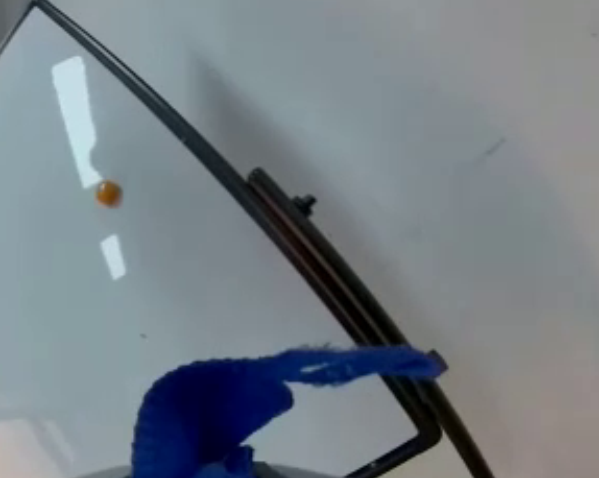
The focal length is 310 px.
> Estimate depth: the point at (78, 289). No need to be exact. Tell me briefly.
Roughly 35 cm from the viewpoint.
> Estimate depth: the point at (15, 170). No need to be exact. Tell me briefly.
Roughly 38 cm from the viewpoint.
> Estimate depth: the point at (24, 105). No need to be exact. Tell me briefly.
Roughly 39 cm from the viewpoint.
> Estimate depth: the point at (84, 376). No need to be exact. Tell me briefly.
Roughly 34 cm from the viewpoint.
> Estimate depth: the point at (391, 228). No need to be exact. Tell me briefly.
Roughly 32 cm from the viewpoint.
